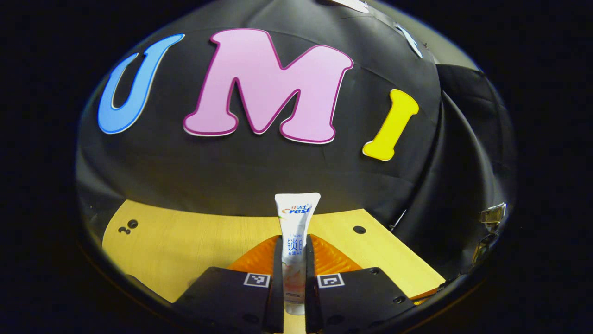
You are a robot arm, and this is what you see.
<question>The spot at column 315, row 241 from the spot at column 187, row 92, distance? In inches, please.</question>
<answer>They're about 14.8 inches apart.</answer>
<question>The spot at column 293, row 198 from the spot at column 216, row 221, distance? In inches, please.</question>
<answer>They're about 16.3 inches apart.</answer>
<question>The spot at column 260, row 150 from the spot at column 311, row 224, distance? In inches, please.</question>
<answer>They're about 13.6 inches apart.</answer>
